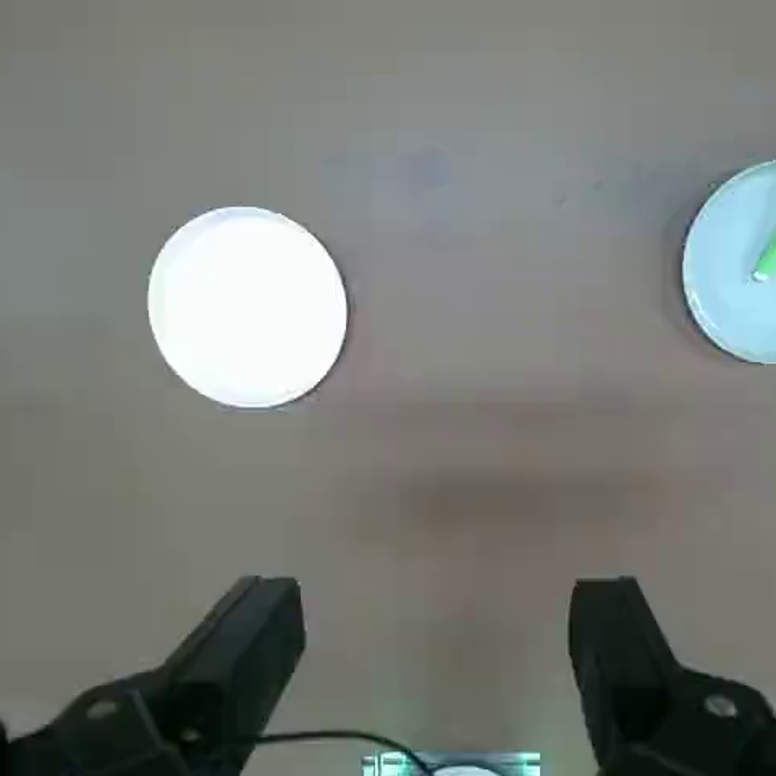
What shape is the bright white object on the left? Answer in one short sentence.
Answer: It is round.
Is the white plate located at (251, 306)'s width bigger than 30 centimetres?
Answer: no
Need depth of the white plate located at (251, 306) from the camera. Roughly is fine.
Answer: approximately 59 centimetres
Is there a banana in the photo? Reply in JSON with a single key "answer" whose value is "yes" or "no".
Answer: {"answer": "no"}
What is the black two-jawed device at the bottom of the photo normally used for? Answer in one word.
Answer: Gripping
